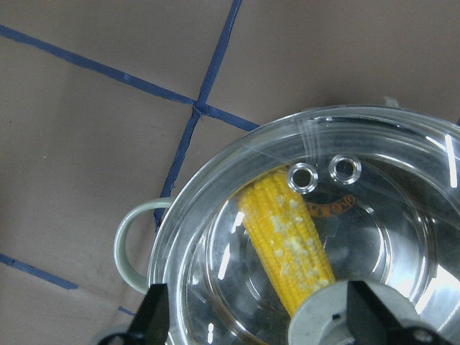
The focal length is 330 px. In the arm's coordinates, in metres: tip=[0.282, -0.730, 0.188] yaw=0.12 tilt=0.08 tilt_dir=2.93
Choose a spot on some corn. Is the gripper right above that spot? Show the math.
Corn: at (278, 223)
Where the gripper would land: (256, 239)
Gap right in the picture ≈ 0.017 m
Gap up in the picture ≈ 0.013 m
Picture right, in the arm's axes = (cos(yaw), sin(yaw)) = (cos(0.12), sin(0.12)) = (0.993, 0.120)
Picture up, in the arm's axes = (-sin(yaw), cos(yaw)) = (-0.120, 0.993)
Move = gap right * picture right + gap up * picture up = 0.017 * (0.993, 0.120) + 0.013 * (-0.120, 0.993) = (0.015, 0.015) m
Target = tip + move = (0.282, -0.730) + (0.015, 0.015) = (0.297, -0.715) m
Distance to move = sqrt(0.015^2 + 0.015^2) = 0.021 m
Lined up (within 0.02 m)? 0.021 >= 0.02, so no
